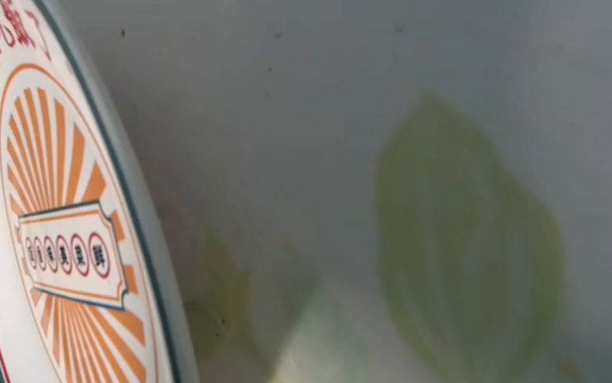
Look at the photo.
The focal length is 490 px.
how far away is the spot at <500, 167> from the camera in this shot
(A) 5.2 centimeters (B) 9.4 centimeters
B
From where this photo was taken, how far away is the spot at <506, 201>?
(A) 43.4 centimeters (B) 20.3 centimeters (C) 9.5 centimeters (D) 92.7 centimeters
C
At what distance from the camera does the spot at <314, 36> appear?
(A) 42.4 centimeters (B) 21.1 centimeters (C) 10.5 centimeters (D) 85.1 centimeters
C
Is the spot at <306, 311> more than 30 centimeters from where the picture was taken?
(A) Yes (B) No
B
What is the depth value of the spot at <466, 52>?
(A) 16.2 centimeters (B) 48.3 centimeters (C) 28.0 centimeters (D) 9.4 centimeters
D
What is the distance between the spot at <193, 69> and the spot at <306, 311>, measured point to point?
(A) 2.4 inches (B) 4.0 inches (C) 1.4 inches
A
